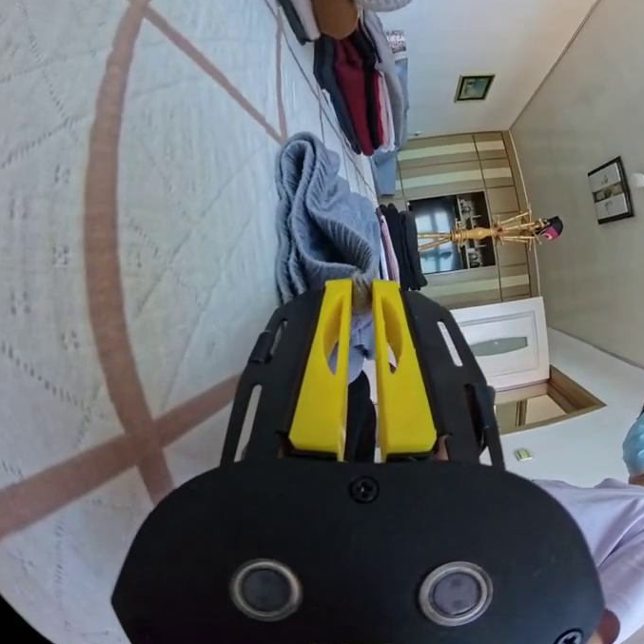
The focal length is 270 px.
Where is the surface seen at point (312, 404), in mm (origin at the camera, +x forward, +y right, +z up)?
(76, -3, -24)

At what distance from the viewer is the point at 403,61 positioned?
81.97 inches

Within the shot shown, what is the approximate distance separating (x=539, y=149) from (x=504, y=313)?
9.790ft

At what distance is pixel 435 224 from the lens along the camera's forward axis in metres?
4.686

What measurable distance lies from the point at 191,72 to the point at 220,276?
0.532 feet

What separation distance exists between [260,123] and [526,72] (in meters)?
4.669

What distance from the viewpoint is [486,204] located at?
13.975 feet

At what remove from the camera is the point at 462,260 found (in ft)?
15.380

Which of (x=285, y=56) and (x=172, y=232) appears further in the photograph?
(x=285, y=56)

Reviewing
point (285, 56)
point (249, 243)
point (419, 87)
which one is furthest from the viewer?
point (419, 87)

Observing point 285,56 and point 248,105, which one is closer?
point 248,105

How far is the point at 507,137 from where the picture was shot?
3.597 m

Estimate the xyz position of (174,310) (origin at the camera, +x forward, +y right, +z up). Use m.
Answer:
(0.135, -0.081, 0.004)

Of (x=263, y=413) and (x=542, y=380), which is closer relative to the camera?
(x=263, y=413)

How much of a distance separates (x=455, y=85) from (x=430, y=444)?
4607 mm

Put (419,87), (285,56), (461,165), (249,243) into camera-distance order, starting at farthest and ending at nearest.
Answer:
(461,165) → (419,87) → (285,56) → (249,243)

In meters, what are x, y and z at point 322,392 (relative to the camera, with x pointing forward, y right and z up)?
(0.079, 0.000, -0.021)

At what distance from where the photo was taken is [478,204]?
4331 mm

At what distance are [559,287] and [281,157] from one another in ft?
16.116

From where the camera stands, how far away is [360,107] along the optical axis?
0.621 meters

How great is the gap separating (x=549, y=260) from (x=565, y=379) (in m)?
2.233

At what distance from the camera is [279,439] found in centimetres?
6.9

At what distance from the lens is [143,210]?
114mm
